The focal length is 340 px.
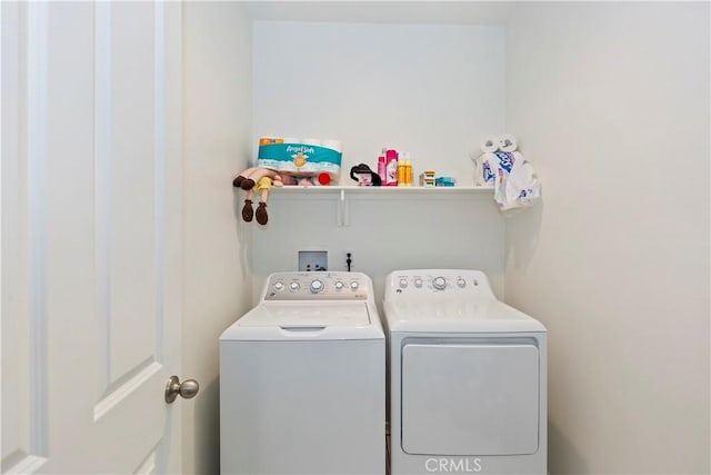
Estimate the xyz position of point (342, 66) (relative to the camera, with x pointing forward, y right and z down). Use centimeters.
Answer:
(207, -8, -105)

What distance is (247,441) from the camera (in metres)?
1.25

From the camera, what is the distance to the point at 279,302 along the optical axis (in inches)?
67.6

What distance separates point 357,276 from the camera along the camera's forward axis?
1845mm

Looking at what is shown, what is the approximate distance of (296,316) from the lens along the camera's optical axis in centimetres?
143

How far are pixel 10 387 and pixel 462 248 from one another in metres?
2.00

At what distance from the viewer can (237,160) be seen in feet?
5.88

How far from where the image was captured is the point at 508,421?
50.5 inches

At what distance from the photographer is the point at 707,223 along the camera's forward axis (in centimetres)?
90

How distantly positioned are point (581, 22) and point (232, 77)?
158cm

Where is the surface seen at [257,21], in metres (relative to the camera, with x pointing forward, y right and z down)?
(2.05, -0.60, -1.31)

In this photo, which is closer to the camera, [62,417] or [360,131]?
[62,417]

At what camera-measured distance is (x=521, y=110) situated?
1884mm

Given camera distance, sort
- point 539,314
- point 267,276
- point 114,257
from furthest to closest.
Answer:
point 267,276 → point 539,314 → point 114,257

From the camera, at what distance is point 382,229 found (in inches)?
81.9

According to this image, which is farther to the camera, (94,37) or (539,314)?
(539,314)

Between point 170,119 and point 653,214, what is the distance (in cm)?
143

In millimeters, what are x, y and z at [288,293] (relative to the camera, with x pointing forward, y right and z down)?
(1776, -354, 292)

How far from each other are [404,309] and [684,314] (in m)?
0.94

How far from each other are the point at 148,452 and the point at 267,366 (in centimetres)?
53

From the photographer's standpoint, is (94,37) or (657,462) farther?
(657,462)

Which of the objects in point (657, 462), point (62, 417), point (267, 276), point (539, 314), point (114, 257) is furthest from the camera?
point (267, 276)

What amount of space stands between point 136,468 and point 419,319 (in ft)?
3.23
